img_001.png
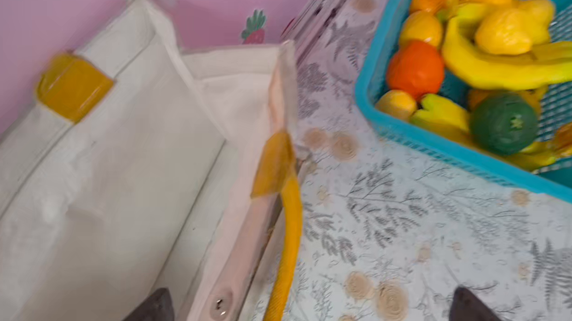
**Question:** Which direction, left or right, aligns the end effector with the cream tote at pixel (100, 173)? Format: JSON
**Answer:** {"result": "left"}

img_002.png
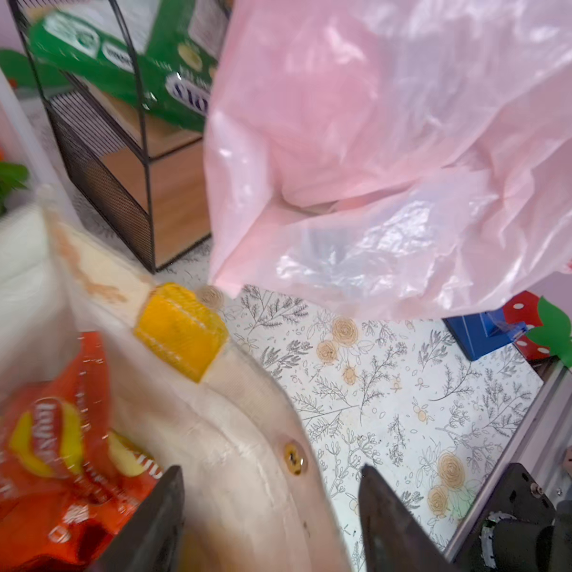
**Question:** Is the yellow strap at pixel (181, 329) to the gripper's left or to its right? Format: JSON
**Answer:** {"result": "left"}

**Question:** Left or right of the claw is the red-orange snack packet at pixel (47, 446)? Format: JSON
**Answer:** {"result": "left"}

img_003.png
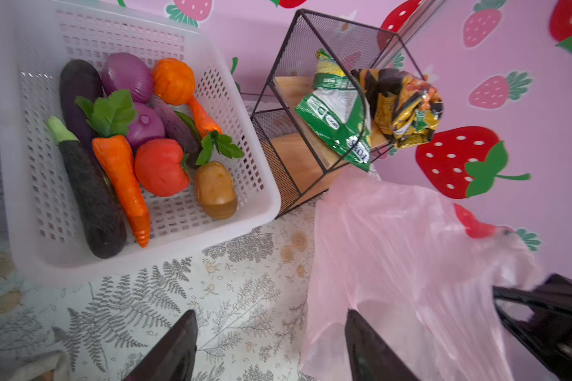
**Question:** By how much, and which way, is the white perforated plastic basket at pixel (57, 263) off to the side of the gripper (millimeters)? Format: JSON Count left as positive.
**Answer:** {"left_mm": 186}

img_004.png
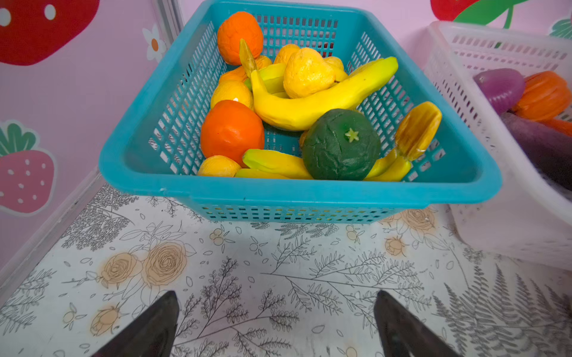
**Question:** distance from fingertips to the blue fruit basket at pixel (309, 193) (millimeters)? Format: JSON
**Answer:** {"result_mm": 55}

